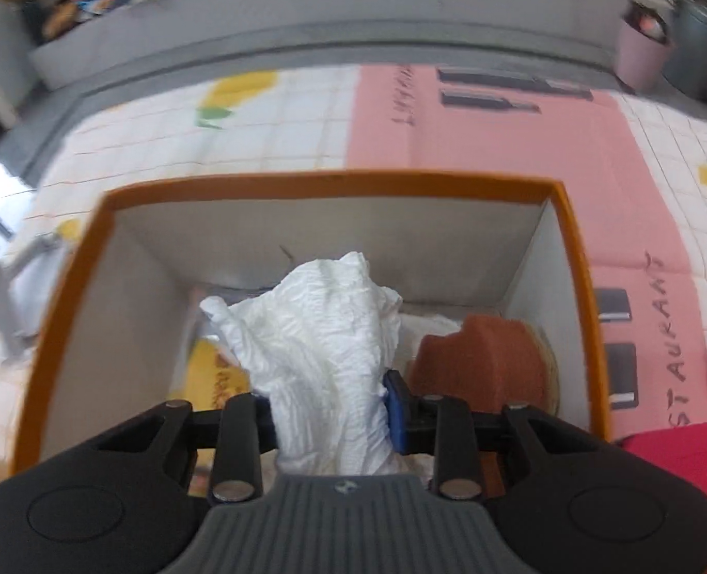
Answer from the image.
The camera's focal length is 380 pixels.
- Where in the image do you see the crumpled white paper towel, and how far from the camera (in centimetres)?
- (324, 347), 13 cm
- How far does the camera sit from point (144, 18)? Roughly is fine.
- About 118 cm.
